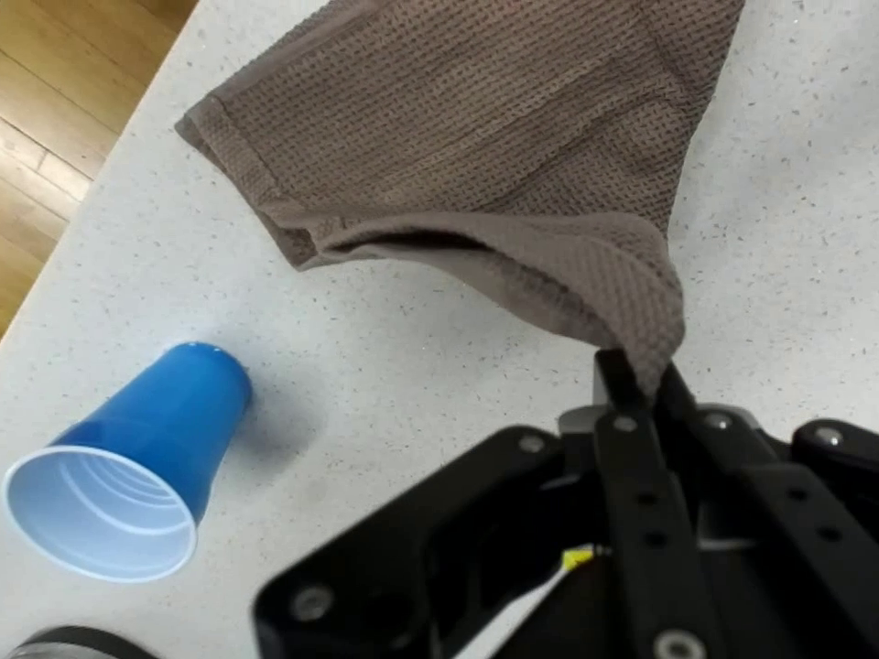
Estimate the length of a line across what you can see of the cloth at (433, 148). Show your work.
Actual size ~ 23.9 cm
Edge pixels: (194, 105), (675, 193)
Size in the image = sqrt((675 - 194)**2 + (193 - 105)**2) = 489 px
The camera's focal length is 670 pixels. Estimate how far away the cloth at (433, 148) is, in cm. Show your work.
Depth = focal length * actual size / size in the image = 670 * 23.9 / 489 = 32.7 cm
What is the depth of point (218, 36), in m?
0.319
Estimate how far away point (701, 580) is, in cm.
7.8
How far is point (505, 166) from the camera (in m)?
0.325
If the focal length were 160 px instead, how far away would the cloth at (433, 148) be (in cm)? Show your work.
Depth = focal length * actual size / size in the image = 160 * 23.9 / 489 = 7.8 cm
